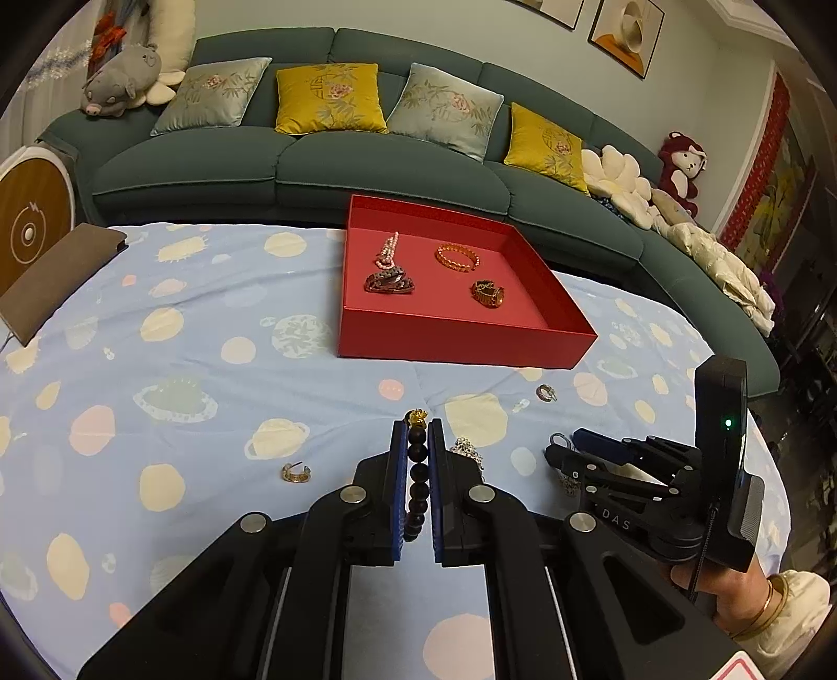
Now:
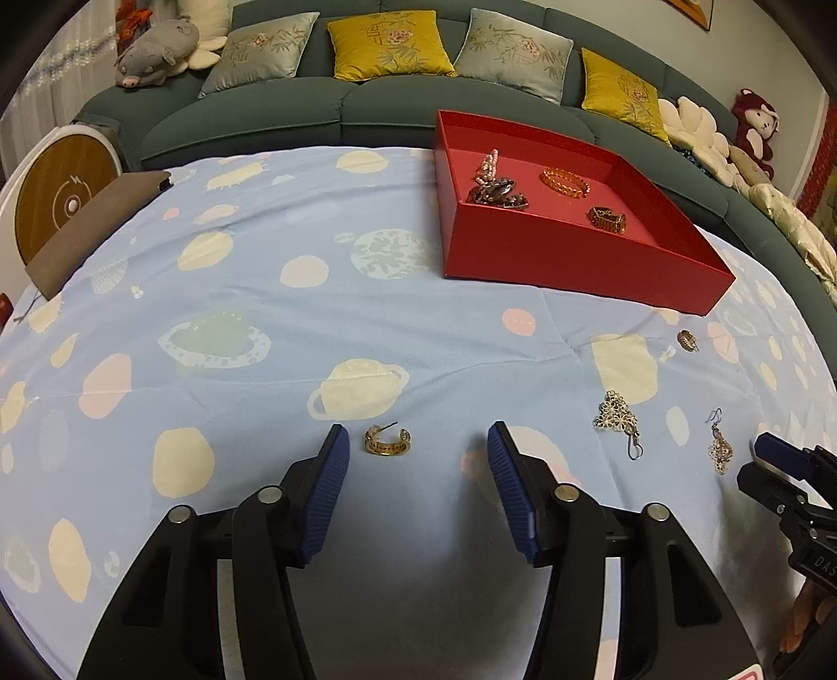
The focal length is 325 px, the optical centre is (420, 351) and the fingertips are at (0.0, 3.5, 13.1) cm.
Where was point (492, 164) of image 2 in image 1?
[391, 247]
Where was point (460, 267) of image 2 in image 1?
[349, 349]
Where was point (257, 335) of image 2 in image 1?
[207, 399]
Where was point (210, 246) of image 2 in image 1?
[165, 320]
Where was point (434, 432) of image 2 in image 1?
[325, 467]
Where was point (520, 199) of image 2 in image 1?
[408, 283]
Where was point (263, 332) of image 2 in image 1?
[212, 397]
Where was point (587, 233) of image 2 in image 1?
[449, 322]
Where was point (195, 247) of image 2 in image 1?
[154, 319]
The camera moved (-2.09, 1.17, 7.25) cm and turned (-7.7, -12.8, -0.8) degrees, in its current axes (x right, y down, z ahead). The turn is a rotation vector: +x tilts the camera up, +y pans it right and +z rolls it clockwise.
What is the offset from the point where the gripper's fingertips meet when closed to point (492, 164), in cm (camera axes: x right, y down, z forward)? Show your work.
Same point in image 1: (391, 247)
Lens distortion: too large to triangulate
Depth by eye ≈ 27.1 cm
Right of the camera ≈ 7.0 cm
Down from the camera ≈ -18.1 cm
Offset = (right, down, depth) - fingertips = (7.0, -18.1, 27.1) - (0.0, 3.5, 13.1) = (7.0, -21.6, 14.0) cm
Would the fingertips close on that exact spot? no
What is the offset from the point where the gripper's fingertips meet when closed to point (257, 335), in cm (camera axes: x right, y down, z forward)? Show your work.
Same point in image 1: (207, 399)
Lens distortion: too large to triangulate
Depth by eye ≈ 14.8 cm
Right of the camera ≈ -8.2 cm
Down from the camera ≈ -0.8 cm
Offset = (right, down, depth) - fingertips = (-8.2, -0.8, 14.8) - (0.0, 3.5, 13.1) = (-8.2, -4.3, 1.7) cm
Would the fingertips close on that exact spot? no
